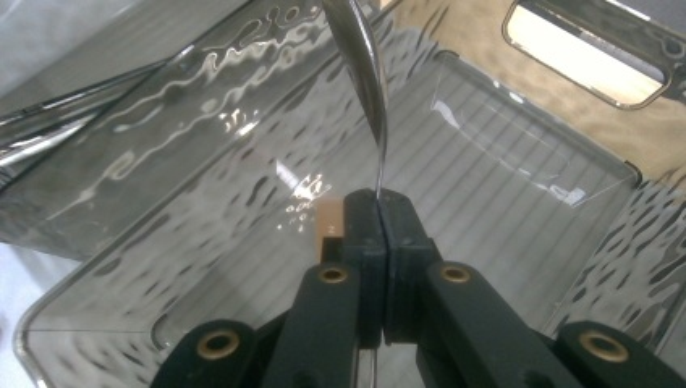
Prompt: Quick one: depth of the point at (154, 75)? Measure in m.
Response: 0.148

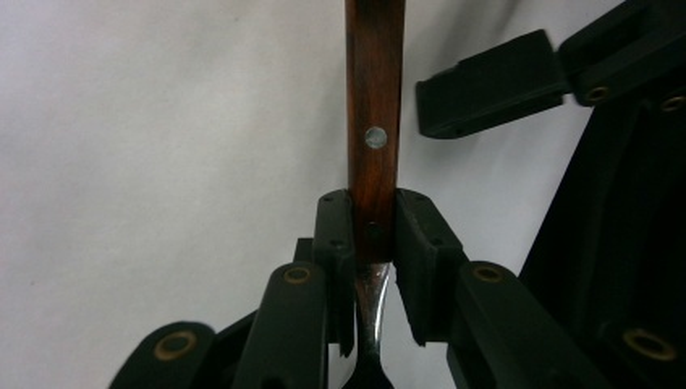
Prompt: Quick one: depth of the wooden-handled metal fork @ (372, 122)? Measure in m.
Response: 0.081

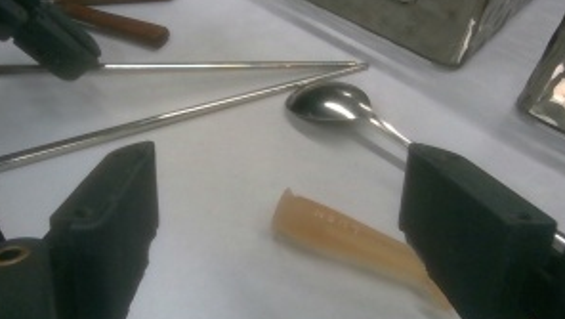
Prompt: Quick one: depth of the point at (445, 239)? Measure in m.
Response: 0.087

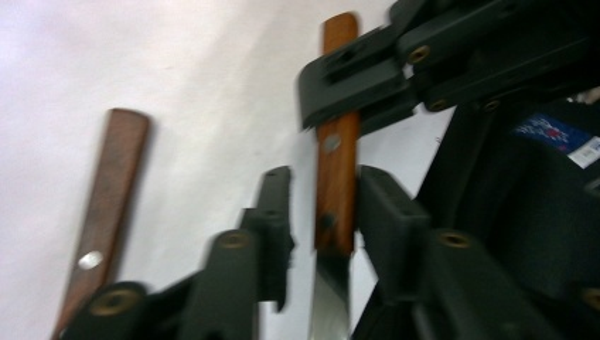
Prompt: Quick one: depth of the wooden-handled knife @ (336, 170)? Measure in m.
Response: 0.101

